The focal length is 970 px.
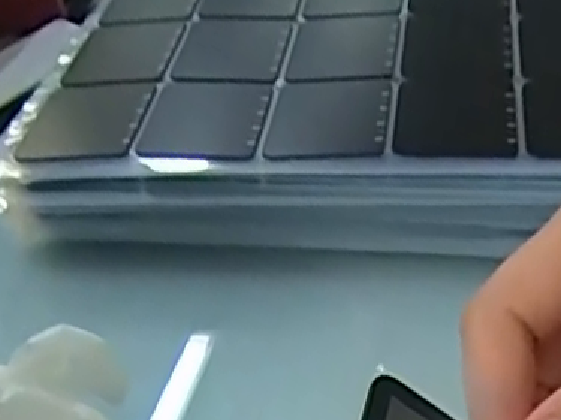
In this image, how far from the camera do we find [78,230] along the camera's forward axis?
428 mm

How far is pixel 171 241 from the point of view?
0.42m

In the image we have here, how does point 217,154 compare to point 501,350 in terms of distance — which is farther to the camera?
point 217,154

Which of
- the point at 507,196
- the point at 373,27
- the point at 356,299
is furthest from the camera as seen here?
the point at 373,27

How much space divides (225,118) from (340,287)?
0.288ft

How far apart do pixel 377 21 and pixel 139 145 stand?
0.454 ft

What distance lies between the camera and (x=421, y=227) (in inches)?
15.11

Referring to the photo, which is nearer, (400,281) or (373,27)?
(400,281)

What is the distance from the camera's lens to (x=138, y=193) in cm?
41.1

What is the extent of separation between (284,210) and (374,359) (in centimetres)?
7.9

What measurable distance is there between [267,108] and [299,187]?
4.9 cm

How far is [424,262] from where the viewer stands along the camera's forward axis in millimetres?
393

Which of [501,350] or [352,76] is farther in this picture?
[352,76]

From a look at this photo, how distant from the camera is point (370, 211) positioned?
0.39 m

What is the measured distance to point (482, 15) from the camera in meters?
0.48

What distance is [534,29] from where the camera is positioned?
45.1 cm

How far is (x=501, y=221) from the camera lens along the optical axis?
37.4 centimetres

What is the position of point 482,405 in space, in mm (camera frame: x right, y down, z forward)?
(45, 44, 212)

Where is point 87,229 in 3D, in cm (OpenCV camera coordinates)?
(-8.3, 0.9, 42.6)

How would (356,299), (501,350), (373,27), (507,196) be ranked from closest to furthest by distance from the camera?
1. (501,350)
2. (507,196)
3. (356,299)
4. (373,27)

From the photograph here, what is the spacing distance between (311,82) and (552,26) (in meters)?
0.12

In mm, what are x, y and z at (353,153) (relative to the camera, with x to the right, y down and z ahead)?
(29, -23, 384)

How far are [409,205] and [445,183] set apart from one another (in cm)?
1.8
